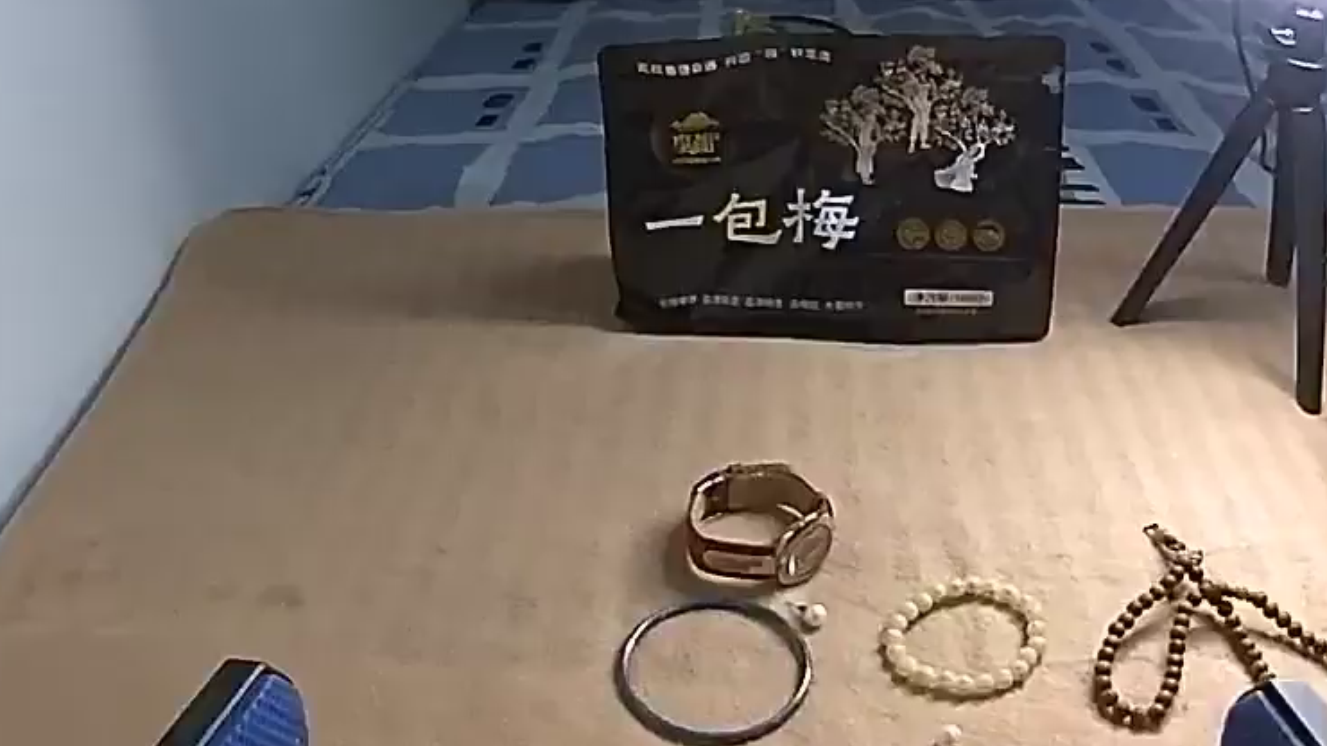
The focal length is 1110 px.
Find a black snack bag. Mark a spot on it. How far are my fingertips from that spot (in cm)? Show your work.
Where the fingertips would meet: pixel (749, 653), depth ≈ 13.1 cm
Black snack bag: pixel (793, 183), depth ≈ 56.9 cm
Forward = object depth − fingertip depth = 56.9 − 13.1 = 43.8 cm
Right of the fingertips ≈ 2.2 cm
Down from the fingertips ≈ -12.8 cm
Total distance = √(forward² + right² + down²) = √(43.8² + 2.2² + (-12.8)²) = 45.7 cm
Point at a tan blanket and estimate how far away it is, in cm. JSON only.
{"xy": [384, 458], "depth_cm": 50.1}
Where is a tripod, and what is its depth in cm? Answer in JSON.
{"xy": [1290, 103], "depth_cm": 51.2}
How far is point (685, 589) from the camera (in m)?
0.433
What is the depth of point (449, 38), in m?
1.141
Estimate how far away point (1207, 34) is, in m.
1.150
